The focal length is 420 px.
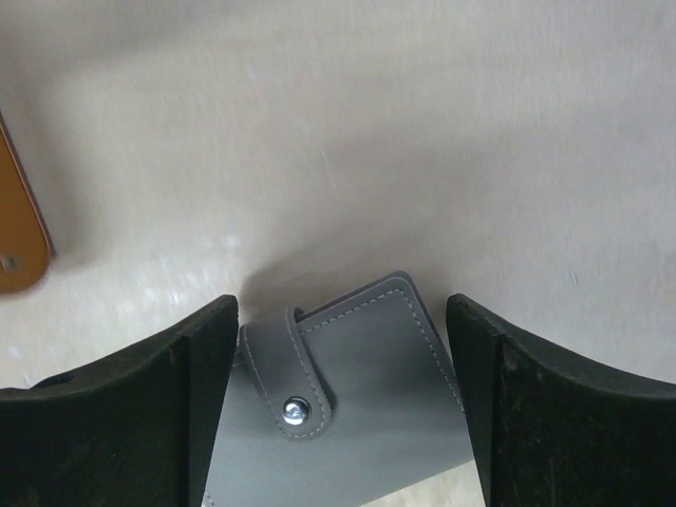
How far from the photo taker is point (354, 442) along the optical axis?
0.480 feet

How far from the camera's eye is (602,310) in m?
0.151

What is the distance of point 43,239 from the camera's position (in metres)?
0.151

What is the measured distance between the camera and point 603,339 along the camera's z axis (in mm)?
153

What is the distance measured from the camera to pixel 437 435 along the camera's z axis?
0.145 m

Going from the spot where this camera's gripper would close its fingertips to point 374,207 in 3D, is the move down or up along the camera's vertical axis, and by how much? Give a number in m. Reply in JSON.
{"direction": "up", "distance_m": 0.034}

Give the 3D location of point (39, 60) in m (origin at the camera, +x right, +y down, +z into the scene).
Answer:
(-0.110, -0.072, 0.148)

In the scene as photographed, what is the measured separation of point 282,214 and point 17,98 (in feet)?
0.351

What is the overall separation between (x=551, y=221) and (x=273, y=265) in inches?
4.03

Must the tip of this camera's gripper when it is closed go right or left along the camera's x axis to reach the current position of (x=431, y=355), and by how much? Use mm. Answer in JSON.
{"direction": "right", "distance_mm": 30}

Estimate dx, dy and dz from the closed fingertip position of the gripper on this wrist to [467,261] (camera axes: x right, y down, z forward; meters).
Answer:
(0.046, -0.015, 0.001)

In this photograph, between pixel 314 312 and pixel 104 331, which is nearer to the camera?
pixel 314 312

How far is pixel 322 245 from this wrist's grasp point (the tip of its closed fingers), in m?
0.022

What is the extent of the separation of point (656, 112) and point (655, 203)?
0.031m

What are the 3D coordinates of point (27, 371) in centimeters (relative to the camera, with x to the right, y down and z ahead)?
(-13.1, 4.6, 17.0)

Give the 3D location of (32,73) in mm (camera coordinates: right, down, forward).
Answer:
(-114, -68, 149)

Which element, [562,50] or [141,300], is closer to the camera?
[562,50]

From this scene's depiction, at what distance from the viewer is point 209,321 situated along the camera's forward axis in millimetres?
119

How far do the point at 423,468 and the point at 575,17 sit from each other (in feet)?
0.533

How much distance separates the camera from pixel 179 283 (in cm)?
15.9

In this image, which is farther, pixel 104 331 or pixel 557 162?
pixel 104 331

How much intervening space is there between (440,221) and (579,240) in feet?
0.164

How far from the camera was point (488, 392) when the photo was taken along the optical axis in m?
0.107

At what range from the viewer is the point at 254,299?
0.159m

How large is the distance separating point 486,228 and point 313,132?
7.1 cm
